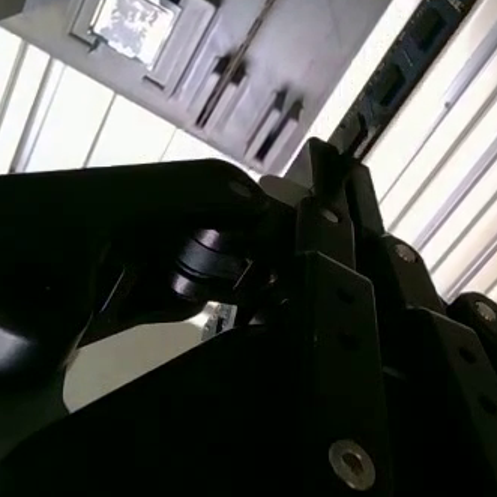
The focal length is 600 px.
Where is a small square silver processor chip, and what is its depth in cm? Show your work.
Position in the image: (134, 21)
Edges: (101, 4), (168, 38)
Apparent size = sqrt((168 - 101)^2 + (38 - 4)^2) = 75 px
Physical size ≈ 3.6 cm
Distance from the camera = focal length * physical size / apparent size = 600 * 3.6 / 75 = 28.8 cm
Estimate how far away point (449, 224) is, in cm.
36.0
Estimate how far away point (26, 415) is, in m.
0.068
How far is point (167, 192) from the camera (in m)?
0.097
